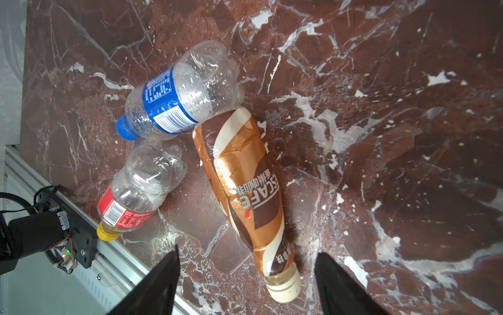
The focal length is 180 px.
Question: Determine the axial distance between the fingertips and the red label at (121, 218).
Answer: 3.6 in

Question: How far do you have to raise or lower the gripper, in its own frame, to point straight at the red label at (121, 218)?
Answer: down 2.3 in

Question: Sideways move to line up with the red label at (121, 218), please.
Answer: left 5.4 in

